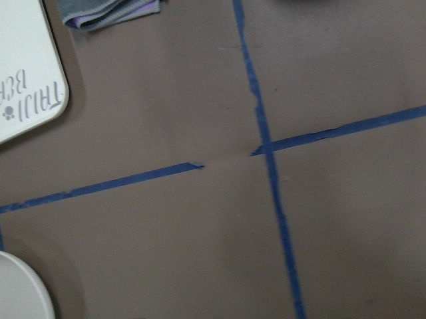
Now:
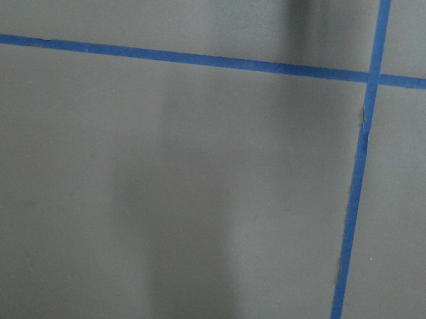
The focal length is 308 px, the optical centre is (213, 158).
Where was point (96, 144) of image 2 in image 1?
out of view
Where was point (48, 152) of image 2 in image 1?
[384, 239]
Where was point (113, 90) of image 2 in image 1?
out of view
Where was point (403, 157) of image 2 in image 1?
out of view
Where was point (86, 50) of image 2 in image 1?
[392, 121]
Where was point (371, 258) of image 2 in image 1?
out of view
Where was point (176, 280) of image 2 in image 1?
out of view
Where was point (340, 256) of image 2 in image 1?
out of view
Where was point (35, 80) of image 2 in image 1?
[343, 170]
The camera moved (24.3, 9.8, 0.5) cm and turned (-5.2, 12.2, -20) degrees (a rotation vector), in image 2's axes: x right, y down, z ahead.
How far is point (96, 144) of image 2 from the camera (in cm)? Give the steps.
In image 1: out of view, so can't triangulate
Depth by eye ≈ 32.2 cm
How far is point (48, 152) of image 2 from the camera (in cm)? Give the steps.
In image 1: (384, 239)
Lens distortion: small
With the camera's turn undone = (384, 239) rotated by (5.2, -12.2, 20) degrees = (276, 242)
Disparity in x = 276 − 48 = 228 px
Pixels from centre = 276 − 213 = 63 px
Depth = (focal length × move right − pixels from centre × move ahead) ÷ disparity = (308 × 24.3 − 63 × 0.5) ÷ 228 = (7484.4 − 31.5) ÷ 228 = 7452.9 ÷ 228 = 32.7 cm
